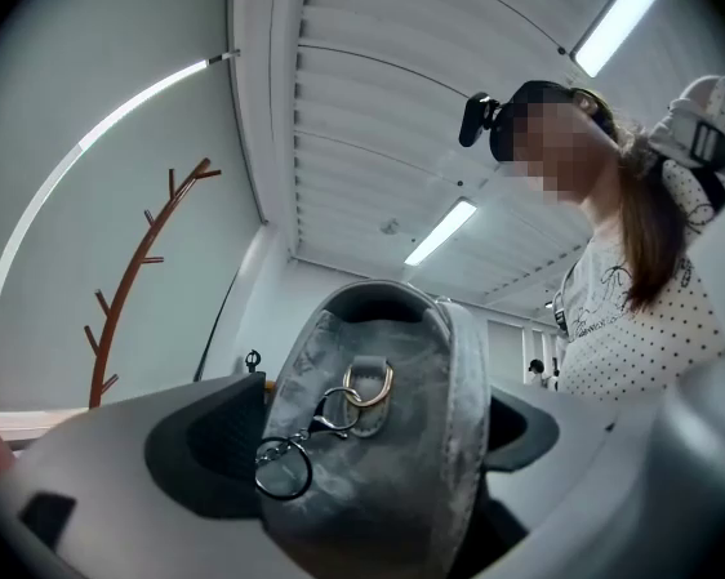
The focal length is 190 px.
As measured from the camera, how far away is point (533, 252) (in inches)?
85.97

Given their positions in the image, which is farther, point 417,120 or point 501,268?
point 501,268

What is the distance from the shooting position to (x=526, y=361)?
3500 millimetres

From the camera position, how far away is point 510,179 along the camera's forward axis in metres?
1.45

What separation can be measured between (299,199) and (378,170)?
44.40 inches

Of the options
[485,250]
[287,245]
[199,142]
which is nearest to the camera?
[199,142]

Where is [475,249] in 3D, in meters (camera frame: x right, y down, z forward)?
(1.557, -0.543, 2.435)

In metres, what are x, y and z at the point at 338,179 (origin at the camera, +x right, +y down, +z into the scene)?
(-0.268, -1.240, 2.003)

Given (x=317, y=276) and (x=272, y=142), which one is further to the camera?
(x=317, y=276)

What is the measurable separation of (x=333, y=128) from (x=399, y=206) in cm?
112.9

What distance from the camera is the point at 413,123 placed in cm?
128.7

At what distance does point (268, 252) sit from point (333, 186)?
3.622 feet

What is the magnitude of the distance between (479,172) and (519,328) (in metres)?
4.11

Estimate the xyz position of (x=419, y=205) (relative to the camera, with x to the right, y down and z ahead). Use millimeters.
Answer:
(670, -973, 2100)

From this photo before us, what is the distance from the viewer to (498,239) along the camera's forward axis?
217.3 centimetres

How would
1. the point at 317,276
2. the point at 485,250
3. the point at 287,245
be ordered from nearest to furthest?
the point at 485,250, the point at 287,245, the point at 317,276

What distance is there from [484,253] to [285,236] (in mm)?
2867

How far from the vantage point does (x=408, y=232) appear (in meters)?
2.54

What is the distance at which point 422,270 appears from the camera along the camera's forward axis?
3.10 meters

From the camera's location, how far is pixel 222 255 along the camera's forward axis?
5.122 feet

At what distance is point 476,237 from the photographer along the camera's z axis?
224.3cm

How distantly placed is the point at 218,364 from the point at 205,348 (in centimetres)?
19.0

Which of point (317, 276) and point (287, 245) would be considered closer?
point (287, 245)
